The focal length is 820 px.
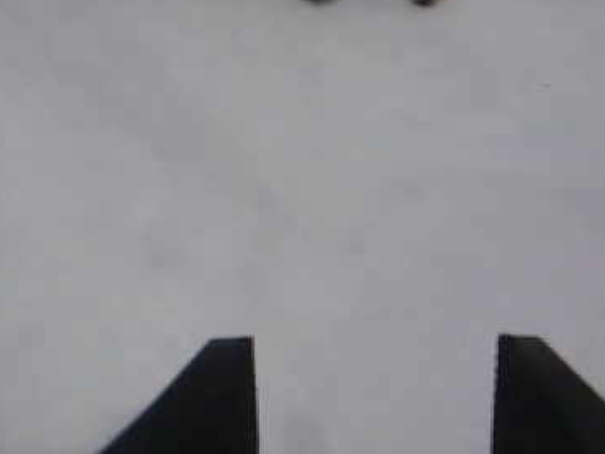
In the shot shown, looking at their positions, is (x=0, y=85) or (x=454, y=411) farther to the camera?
(x=0, y=85)

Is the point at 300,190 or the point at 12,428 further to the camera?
the point at 300,190

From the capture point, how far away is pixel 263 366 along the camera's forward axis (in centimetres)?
23.8

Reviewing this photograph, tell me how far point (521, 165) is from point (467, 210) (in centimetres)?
3.7

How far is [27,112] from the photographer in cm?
28.3

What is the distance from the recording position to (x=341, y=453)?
22.6cm

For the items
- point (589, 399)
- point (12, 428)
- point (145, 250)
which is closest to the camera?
point (589, 399)

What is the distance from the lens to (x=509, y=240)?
288 mm

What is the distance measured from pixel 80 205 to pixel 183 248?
0.035 meters

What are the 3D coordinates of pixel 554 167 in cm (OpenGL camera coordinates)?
(9.9, 2.4, -31.7)

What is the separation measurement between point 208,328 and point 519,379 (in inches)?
5.97

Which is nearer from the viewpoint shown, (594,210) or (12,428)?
(12,428)

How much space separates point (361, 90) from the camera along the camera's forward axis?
0.325m

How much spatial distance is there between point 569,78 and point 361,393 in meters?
0.194

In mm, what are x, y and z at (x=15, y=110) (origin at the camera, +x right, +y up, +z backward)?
(-96, 39, -283)

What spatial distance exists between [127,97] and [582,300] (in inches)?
6.87

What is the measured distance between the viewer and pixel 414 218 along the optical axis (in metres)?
0.286

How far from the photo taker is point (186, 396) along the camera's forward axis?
0.323ft

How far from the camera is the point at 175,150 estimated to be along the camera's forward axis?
0.285 m

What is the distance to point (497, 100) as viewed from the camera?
0.337 metres

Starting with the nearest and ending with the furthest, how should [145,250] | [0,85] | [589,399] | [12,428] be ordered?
[589,399], [12,428], [145,250], [0,85]

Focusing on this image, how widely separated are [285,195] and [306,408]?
0.079m

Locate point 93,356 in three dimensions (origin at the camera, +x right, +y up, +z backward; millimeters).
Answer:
(-56, -35, -231)
